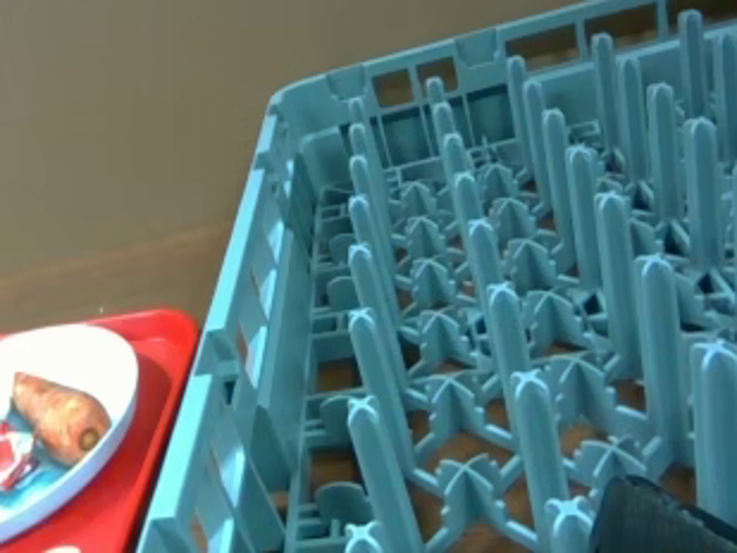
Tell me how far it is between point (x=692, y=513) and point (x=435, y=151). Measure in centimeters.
52.8 cm
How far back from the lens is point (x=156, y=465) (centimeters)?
37.6 cm
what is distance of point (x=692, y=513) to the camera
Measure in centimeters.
8.7 cm
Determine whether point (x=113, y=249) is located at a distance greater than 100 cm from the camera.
nope
